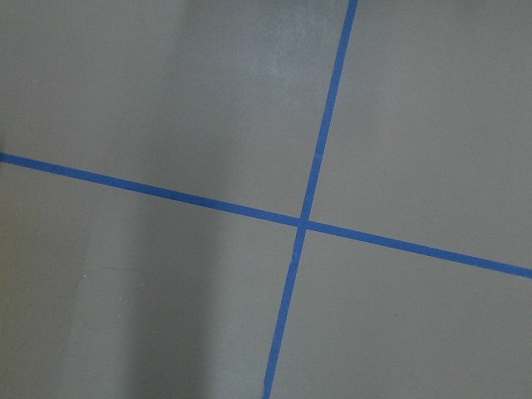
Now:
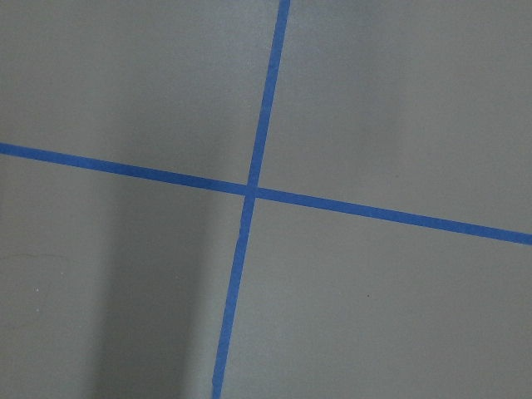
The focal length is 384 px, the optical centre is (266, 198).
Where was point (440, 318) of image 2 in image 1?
[454, 336]
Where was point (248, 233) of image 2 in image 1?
[299, 258]
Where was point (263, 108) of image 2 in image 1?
[316, 155]
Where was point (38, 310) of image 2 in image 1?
[121, 316]
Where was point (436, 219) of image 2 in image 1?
[453, 253]
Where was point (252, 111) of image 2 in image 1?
[306, 158]
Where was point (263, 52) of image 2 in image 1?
[317, 110]
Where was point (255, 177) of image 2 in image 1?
[307, 212]
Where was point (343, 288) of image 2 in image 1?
[376, 307]
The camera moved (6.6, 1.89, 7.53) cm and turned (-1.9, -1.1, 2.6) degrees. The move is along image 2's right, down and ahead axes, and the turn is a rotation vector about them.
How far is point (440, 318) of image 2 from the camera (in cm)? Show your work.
Match in image 1: (454, 336)
Lens distortion: small
Corrected for the turn = (454, 336) rotated by (1.9, 1.1, -2.6) degrees = (467, 314)
Parallax in x = 467 - 440 = 27 px
Pixels from centre = 467 - 266 = 201 px
Depth = (focal length * move right - pixels from centre * move ahead) / parallax = (384 * 6.6 - 201 * 7.53) / 27 = (2534.4 - 1513.53) / 27 = 1020.87 / 27 = 37.8 cm
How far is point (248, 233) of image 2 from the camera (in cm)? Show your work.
Match in image 1: (299, 258)
Lens distortion: small
Corrected for the turn = (299, 258) rotated by (1.9, 1.1, -2.6) degrees = (309, 243)
Parallax in x = 309 - 248 = 61 px
Pixels from centre = 309 - 266 = 43 px
Depth = (focal length * move right - pixels from centre * move ahead) / parallax = (384 * 6.6 - 43 * 7.53) / 61 = (2534.4 - 323.79) / 61 = 2210.61 / 61 = 36.2 cm
